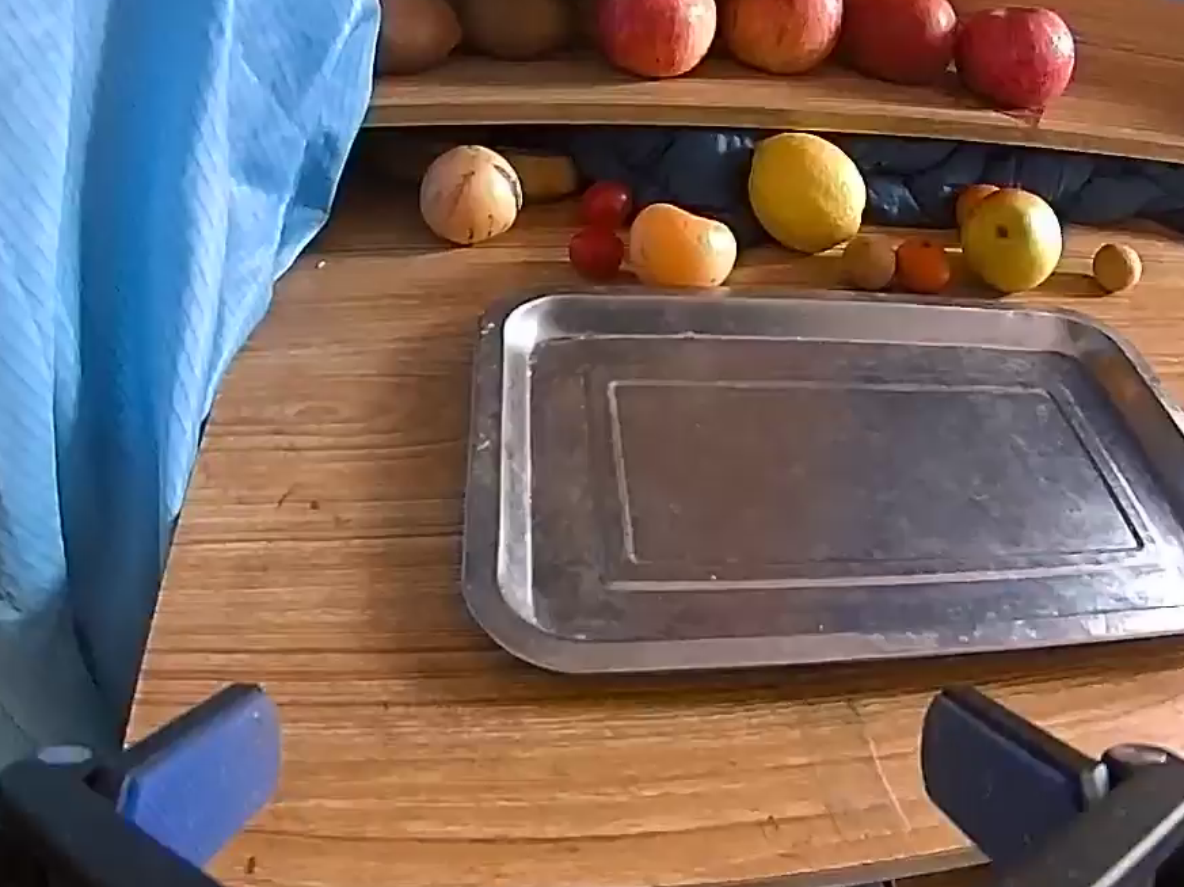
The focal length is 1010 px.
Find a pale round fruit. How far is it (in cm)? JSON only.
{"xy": [471, 193], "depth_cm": 46.6}
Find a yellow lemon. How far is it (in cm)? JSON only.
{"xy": [806, 193], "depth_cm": 47.1}
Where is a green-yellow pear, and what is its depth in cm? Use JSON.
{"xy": [1013, 240], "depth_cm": 45.3}
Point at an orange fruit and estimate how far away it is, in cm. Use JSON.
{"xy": [681, 247], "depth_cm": 43.9}
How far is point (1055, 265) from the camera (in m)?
0.469
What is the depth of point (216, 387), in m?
0.385
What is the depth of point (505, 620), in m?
0.293
